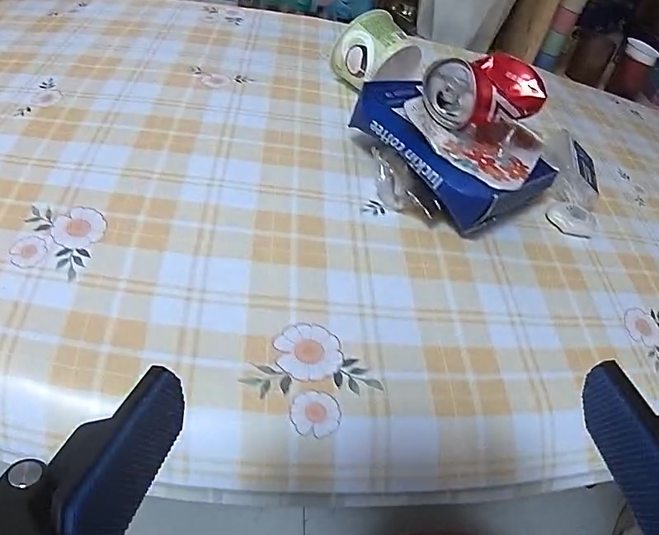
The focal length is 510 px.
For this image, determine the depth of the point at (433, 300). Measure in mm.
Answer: It's 329 mm away.
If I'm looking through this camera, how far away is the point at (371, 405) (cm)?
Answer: 26.8 cm or so.
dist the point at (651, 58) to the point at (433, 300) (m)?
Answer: My estimate is 0.708 m.
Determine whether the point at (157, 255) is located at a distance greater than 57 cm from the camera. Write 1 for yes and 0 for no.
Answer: 0
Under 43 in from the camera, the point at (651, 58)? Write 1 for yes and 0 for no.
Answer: 1
